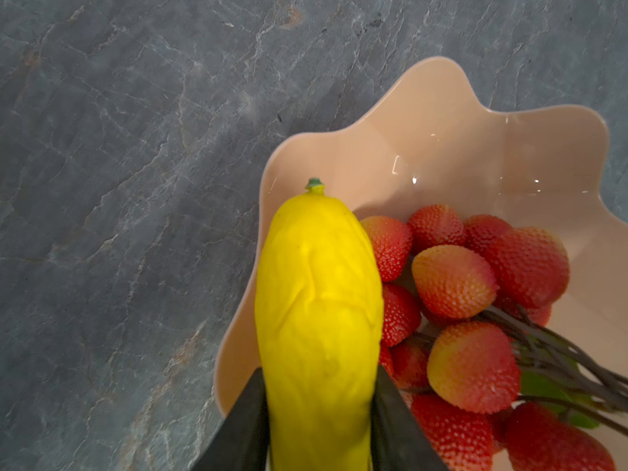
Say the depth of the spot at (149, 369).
17.1 cm.

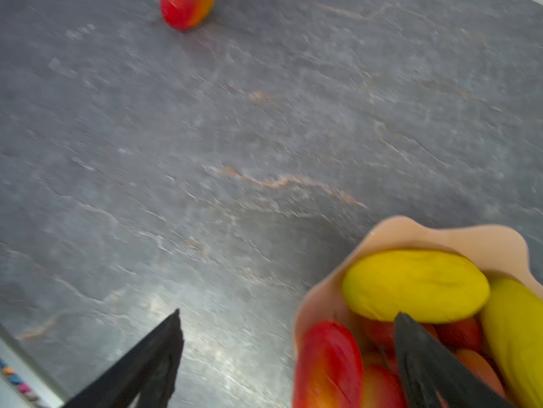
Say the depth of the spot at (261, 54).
30.6 cm.

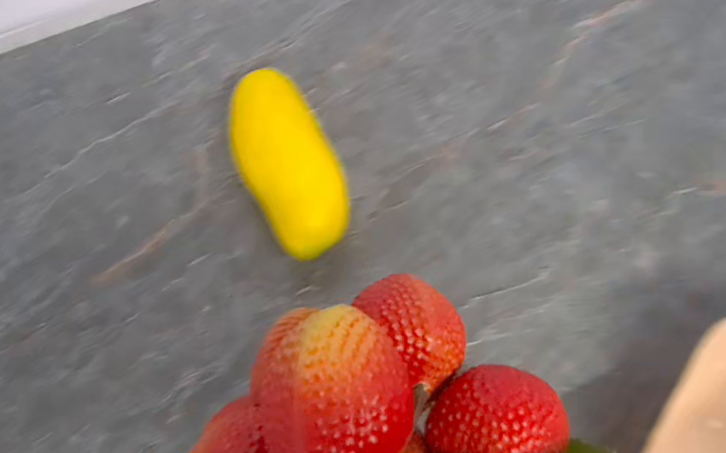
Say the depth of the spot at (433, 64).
42.9 cm.

